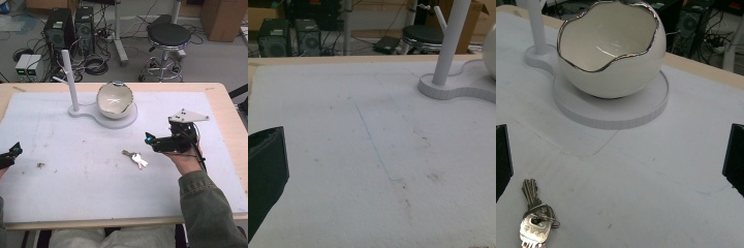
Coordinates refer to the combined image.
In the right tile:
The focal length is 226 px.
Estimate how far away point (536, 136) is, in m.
0.270
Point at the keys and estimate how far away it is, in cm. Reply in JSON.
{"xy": [533, 220], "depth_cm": 19.1}
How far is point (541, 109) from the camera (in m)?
0.305
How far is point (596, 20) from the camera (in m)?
0.309
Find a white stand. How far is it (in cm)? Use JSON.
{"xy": [617, 111], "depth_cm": 28.1}
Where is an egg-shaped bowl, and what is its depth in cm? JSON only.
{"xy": [612, 49], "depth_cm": 32.6}
